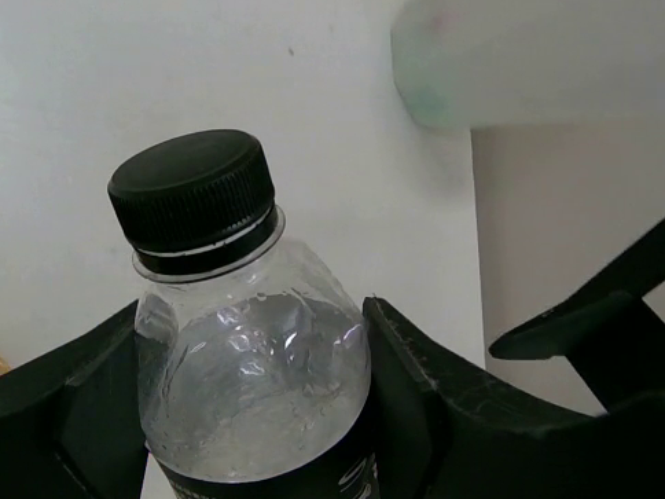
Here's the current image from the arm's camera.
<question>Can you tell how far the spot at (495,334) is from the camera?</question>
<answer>I'd say 84.8cm.</answer>
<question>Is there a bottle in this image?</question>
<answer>yes</answer>
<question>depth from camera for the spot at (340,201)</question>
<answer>About 53.4cm.</answer>
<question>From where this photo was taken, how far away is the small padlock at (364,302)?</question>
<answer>I don't see the small padlock anywhere in the frame.</answer>
